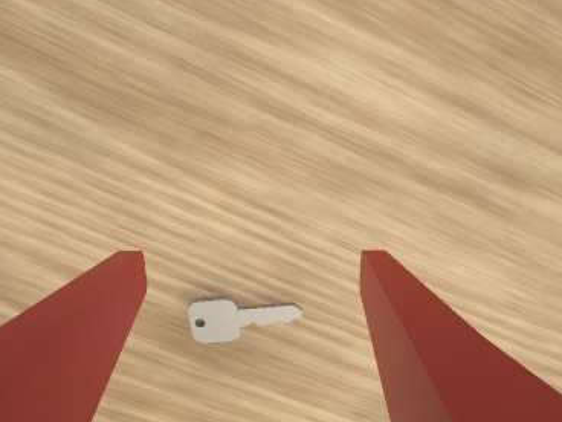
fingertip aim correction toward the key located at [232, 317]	Left: 10mm; down: 33mm.
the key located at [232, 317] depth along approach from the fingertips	22mm.
